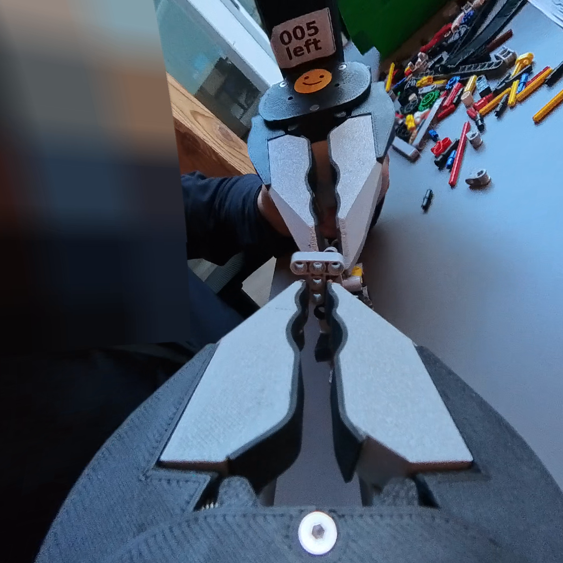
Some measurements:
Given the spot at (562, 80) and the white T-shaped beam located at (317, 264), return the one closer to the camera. The white T-shaped beam located at (317, 264) sits closer.
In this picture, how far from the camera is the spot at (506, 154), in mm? 210 millimeters, roughly.
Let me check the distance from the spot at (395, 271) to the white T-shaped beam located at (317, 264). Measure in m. Around 0.123 meters.
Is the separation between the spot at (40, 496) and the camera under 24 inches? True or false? true
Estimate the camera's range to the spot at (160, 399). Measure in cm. Maybe 7.9 centimeters.
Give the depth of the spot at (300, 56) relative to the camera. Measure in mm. Close to 227 millimeters.
